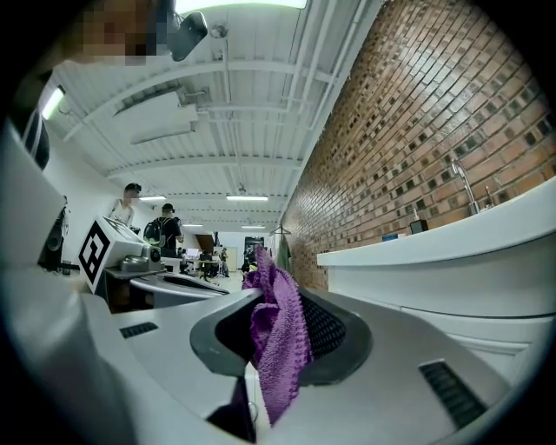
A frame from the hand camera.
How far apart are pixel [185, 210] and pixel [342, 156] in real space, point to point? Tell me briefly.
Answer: My estimate is 5.08 metres.
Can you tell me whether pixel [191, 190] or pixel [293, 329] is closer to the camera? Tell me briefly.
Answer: Pixel [293, 329], by the look of it.
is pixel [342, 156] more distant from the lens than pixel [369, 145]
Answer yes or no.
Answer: yes
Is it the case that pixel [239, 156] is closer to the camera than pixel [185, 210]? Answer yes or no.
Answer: yes
